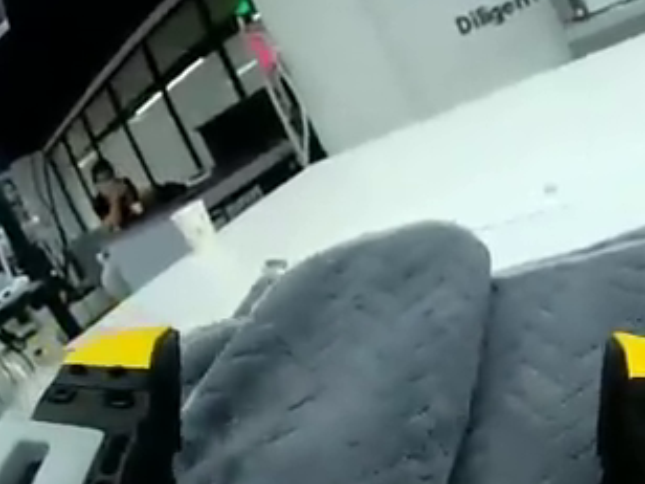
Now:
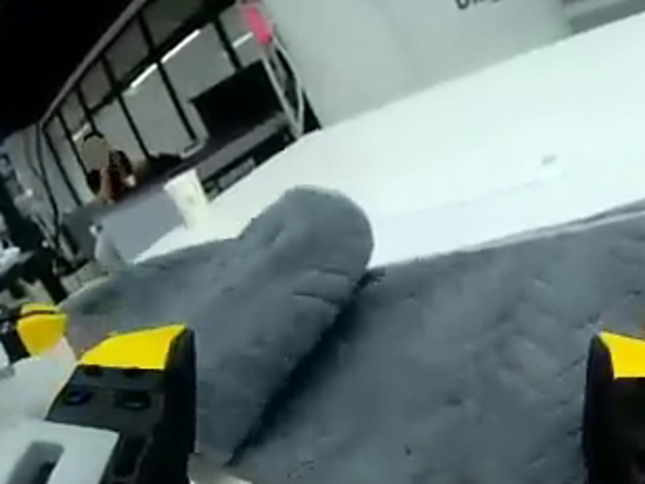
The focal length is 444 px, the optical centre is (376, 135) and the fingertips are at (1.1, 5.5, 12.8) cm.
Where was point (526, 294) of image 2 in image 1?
[531, 323]
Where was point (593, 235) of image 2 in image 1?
[594, 265]
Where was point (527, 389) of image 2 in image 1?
[533, 415]
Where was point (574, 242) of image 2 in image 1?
[575, 272]
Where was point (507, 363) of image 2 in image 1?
[514, 390]
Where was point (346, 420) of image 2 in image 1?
[354, 445]
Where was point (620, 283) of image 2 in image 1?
[621, 312]
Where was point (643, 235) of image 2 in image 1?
[644, 264]
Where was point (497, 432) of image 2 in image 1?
[504, 457]
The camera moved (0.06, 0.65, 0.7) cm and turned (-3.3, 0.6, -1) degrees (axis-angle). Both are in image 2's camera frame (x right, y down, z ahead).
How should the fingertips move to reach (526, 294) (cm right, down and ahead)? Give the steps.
Same point in image 1: (531, 323)
Lens distortion: too large to triangulate
Depth ≈ 20.7 cm
Right of the camera ≈ 7.7 cm
Down from the camera ≈ 8.1 cm
Offset = (right, down, depth) - fingertips = (7.7, 8.1, 20.7) - (1.1, 5.5, 12.8) = (6.6, 2.6, 7.9) cm
Between the fingers? no
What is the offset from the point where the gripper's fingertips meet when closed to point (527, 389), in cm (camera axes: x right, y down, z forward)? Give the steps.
Same point in image 1: (533, 415)
Lens distortion: too large to triangulate
Depth ≈ 15.2 cm
Right of the camera ≈ 6.2 cm
Down from the camera ≈ 10.4 cm
Offset = (right, down, depth) - fingertips = (6.2, 10.4, 15.2) - (1.1, 5.5, 12.8) = (5.1, 4.9, 2.4) cm
Between the fingers? no
